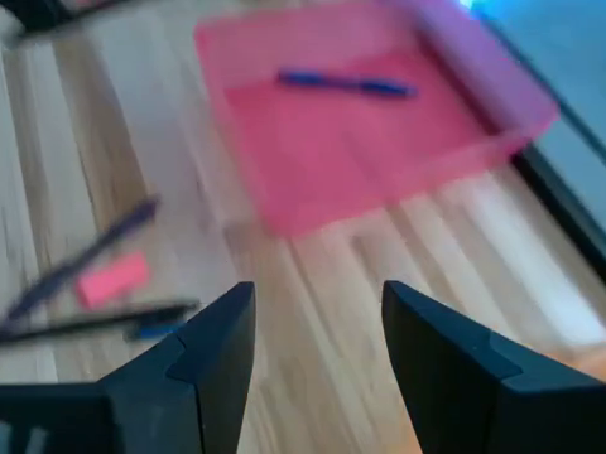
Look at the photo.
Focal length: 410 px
Query: What's the real length of the pink eraser seen at (114, 281), longest dimension?
a. 50 millimeters
b. 26 millimeters
c. 94 millimeters
Result: a.
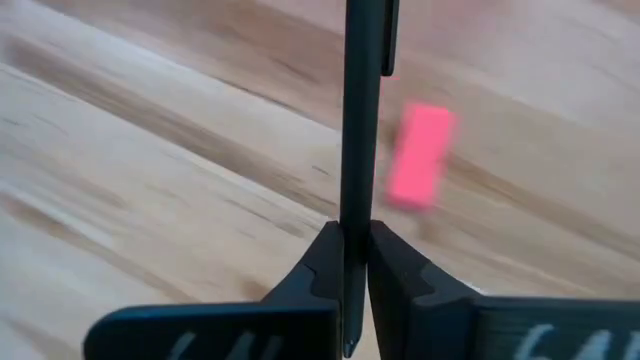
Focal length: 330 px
Query: What's the real length of the small pink eraser, longest dimension?
a. 50 millimeters
b. 70 millimeters
Result: a.
